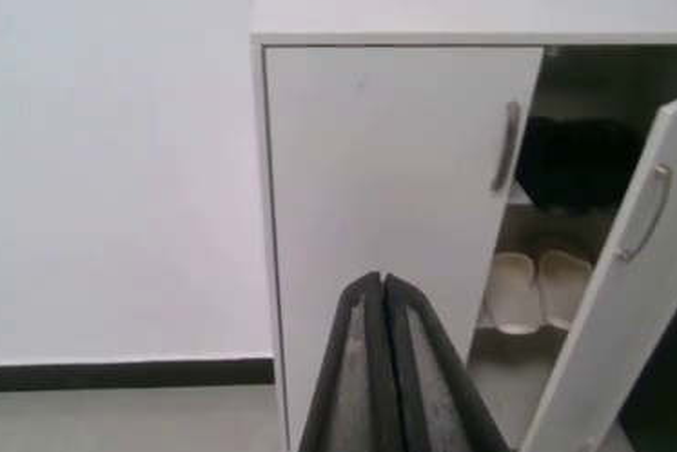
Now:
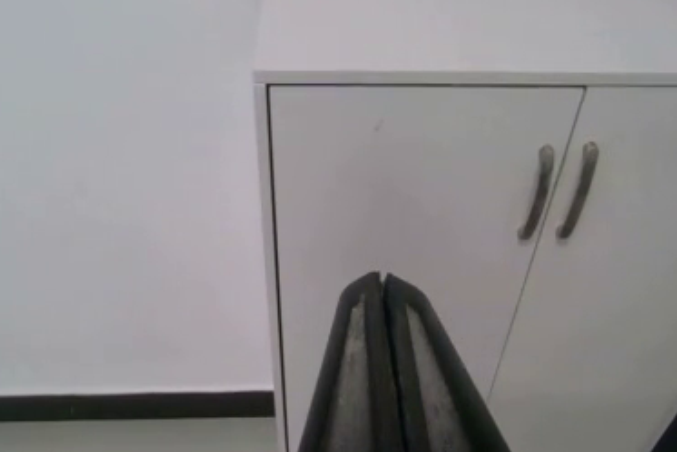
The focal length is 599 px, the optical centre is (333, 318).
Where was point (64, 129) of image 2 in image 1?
[75, 104]
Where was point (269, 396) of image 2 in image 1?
[269, 364]
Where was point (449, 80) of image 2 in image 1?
[422, 41]
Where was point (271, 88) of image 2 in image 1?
[266, 49]
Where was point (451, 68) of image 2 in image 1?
[424, 30]
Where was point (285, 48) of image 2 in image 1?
[278, 15]
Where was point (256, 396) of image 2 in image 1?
[256, 363]
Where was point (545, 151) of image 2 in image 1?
[511, 106]
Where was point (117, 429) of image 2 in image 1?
[123, 396]
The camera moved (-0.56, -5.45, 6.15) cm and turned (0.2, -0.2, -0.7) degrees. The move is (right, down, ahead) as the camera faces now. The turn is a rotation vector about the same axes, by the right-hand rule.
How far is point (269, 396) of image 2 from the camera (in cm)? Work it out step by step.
In image 1: (269, 364)
Lens distortion: small
Corrected for the turn = (269, 364) rotated by (-0.2, 0.2, 0.7) degrees = (271, 365)
Parallax in y = 365 − 396 = -31 px
Pixels from centre = 365 − 318 = 47 px
Depth = (focal length × move down − pixels from centre × move ahead) / parallax = (599 × (-5.45) − 47 × 6.15) / (-31) = (-3264.55 − 289.05) / (-31) = -3553.6 / (-31) = 114.6 cm
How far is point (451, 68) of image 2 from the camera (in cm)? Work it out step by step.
In image 1: (424, 30)
Lens distortion: small
Corrected for the turn = (424, 30) rotated by (-0.2, 0.2, 0.7) degrees = (429, 34)
Parallax in y = 34 − 68 = -34 px
Pixels from centre = 34 − 318 = -284 px
Depth = (focal length × move down − pixels from centre × move ahead) / parallax = (599 × (-5.45) − (-284) × 6.15) / (-34) = (-3264.55 − (-1746.6)) / (-34) = -1517.95 / (-34) = 44.6 cm
